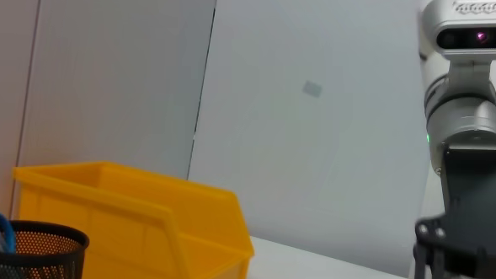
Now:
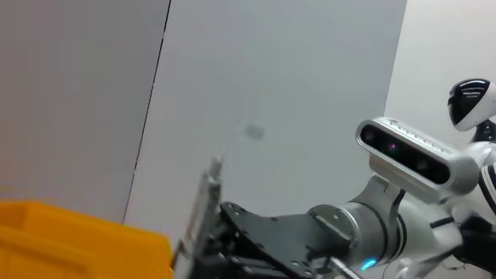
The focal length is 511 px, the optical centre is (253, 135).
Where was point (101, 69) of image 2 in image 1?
[159, 35]
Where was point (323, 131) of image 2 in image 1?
[382, 87]
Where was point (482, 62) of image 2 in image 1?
out of view
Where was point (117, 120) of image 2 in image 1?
[176, 85]
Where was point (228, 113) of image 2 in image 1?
[283, 74]
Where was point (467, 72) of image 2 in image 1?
out of view
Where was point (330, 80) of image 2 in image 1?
[388, 34]
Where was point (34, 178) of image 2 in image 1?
[105, 142]
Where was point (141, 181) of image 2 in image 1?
[200, 144]
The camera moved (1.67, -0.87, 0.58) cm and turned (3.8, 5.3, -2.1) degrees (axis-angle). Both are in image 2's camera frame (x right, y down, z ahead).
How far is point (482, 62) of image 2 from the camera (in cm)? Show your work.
Same point in image 1: out of view, so can't triangulate
Estimated depth ≈ 224.9 cm
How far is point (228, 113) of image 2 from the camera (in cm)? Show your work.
Same point in image 1: (283, 74)
Lens distortion: small
Without the rotation = (283, 74) rotated by (-3.8, -5.3, 2.1) degrees = (237, 108)
Disparity in x = 237 - 228 = 9 px, too small to triangulate
Estimated depth ≈ 88.2 cm
